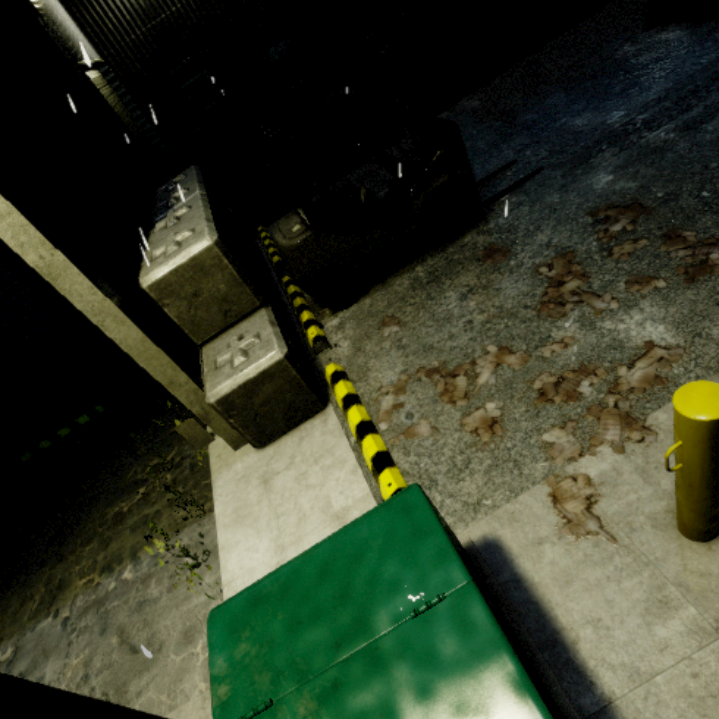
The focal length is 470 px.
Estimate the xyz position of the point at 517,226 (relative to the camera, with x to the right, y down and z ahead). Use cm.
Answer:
(197, -164, 594)

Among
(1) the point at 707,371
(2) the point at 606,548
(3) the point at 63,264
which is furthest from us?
(3) the point at 63,264

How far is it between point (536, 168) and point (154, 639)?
7.43 m

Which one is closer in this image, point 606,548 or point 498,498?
point 606,548

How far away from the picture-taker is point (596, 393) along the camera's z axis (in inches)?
149

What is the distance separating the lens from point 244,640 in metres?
2.28

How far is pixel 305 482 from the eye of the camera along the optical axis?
4668 mm

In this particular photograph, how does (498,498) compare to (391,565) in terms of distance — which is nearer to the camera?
(391,565)

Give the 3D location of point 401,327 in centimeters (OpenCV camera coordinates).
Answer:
(49, -36, 557)

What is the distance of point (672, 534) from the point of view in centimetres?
271

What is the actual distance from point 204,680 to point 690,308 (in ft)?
17.2

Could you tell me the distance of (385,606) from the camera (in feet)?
6.82

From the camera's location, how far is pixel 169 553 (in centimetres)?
541

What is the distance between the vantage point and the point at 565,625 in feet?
8.62

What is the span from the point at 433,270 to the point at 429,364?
170 cm

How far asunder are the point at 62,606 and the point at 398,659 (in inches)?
222

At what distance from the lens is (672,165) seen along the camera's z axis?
5.39 metres

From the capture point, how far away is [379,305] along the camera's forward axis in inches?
241

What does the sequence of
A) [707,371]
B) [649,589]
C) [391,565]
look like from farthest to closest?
1. [707,371]
2. [649,589]
3. [391,565]

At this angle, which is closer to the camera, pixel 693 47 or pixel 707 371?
pixel 707 371

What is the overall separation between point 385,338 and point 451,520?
2531mm

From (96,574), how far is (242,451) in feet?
8.37

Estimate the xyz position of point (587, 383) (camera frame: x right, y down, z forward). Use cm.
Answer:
(190, 21, 388)
